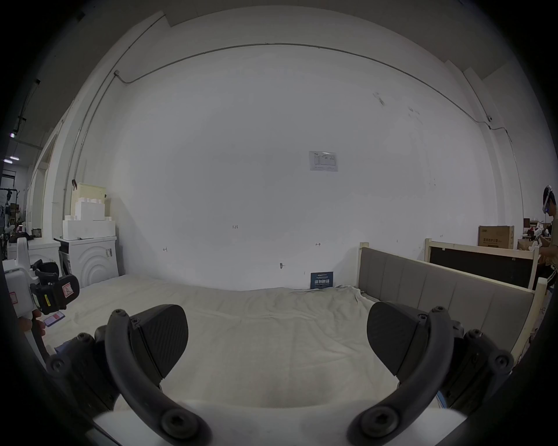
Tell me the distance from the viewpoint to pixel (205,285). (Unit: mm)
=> Its depth is about 1162 millimeters.
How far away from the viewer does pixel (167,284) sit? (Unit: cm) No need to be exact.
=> It's roughly 103 centimeters from the lens.
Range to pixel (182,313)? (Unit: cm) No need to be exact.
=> Pixel (182,313) sits about 8 centimeters away.
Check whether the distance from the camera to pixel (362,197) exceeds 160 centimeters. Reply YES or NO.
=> NO
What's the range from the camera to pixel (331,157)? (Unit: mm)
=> That's 1194 millimeters.
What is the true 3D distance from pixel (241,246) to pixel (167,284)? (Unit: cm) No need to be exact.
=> My estimate is 68 centimeters.
